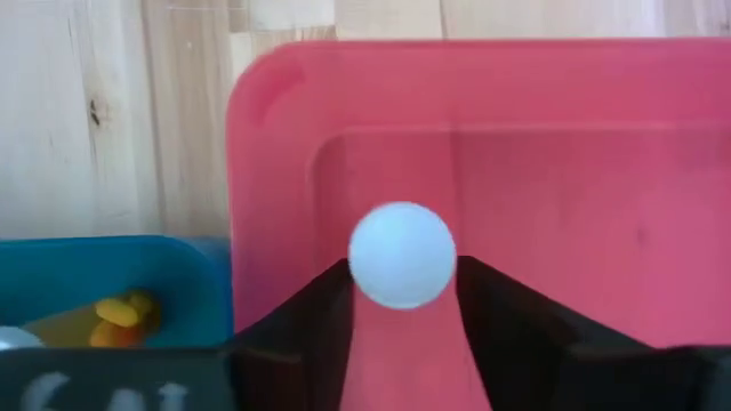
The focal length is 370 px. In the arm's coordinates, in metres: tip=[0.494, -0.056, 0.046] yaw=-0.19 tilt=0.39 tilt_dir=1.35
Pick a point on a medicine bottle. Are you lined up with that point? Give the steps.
Medicine bottle: pixel (401, 255)
Where the gripper would land: (402, 274)
Offset right in the image ≈ -0.002 m
Offset up in the image ≈ 0.007 m
Image right, in the arm's axes = (cos(yaw), sin(yaw)) = (cos(-0.19), sin(-0.19)) = (0.982, -0.189)
Image up, in the arm's axes = (-sin(yaw), cos(yaw)) = (0.189, 0.982)
Move = offset right × image right + offset up × image up = -0.002 × (0.982, -0.189) + 0.007 × (0.189, 0.982) = (-0.001, 0.007) m
New position = tip + move = (0.494, -0.056) + (-0.001, 0.007) = (0.493, -0.049) m
Length of the move = √((-0.001)² + 0.007²) = 0.007 m
Lined up (within 0.02 m)? 0.007 < 0.02, so yes
